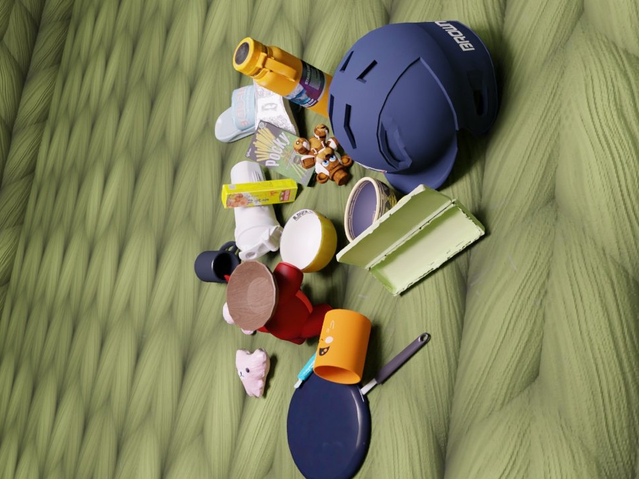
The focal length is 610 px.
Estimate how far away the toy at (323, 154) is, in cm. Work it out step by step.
Edges: (305, 138), (341, 185)
Physical span ≈ 11.1 cm
Span in the image = √((341 - 305)² + (185 - 138)²) = 59 px
Distance = focal length · physical span / span in the image = 610 · 11.1 / 59 = 114.8 cm
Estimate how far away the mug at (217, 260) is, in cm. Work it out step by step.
Edges: (194, 262), (240, 262)
Physical span ≈ 10.1 cm
Span in the image = 240 - 194 = 46 px
Distance = focal length · physical span / span in the image = 610 · 10.1 / 46 = 133.9 cm
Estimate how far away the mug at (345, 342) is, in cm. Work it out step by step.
Edges: (350, 310), (335, 382)
Physical span ≈ 12.0 cm
Span in the image = √((350 - 335)² + (382 - 310)²) = 74 px
Distance = focal length · physical span / span in the image = 610 · 12.0 / 74 = 98.9 cm
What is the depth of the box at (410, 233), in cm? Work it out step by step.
Edges: (336, 255), (484, 229)
Physical span ≈ 22.5 cm
Span in the image = √((484 - 336)² + (255 - 229)²) = 150 px
Distance = focal length · physical span / span in the image = 610 · 22.5 / 150 = 91.5 cm
